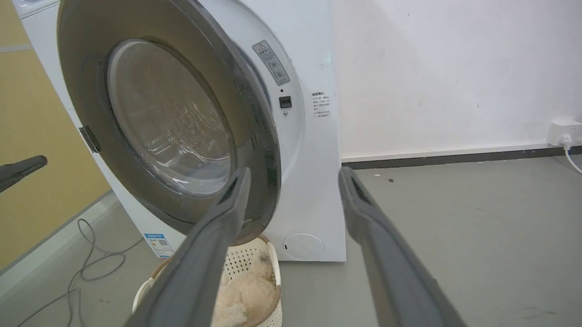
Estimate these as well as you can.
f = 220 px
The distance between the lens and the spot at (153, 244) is 69.3 cm.
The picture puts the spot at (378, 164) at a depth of 100.9 cm.
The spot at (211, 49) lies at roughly 23.5 cm from the camera.
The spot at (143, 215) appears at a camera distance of 63.1 cm.
